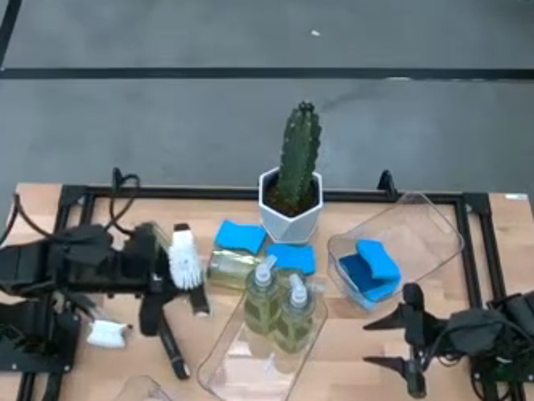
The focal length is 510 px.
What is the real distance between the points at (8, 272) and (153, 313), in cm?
20.7
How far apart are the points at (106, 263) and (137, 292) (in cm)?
6.4
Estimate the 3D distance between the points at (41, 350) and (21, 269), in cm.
29.3
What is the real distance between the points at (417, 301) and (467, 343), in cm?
14.3
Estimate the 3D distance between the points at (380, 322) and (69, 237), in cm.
51.1
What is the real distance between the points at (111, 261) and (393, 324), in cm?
47.2
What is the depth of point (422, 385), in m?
0.789
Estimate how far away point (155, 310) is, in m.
0.730
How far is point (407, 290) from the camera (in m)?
0.852
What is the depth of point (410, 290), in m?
0.850
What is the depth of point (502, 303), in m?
0.790
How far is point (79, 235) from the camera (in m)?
0.682
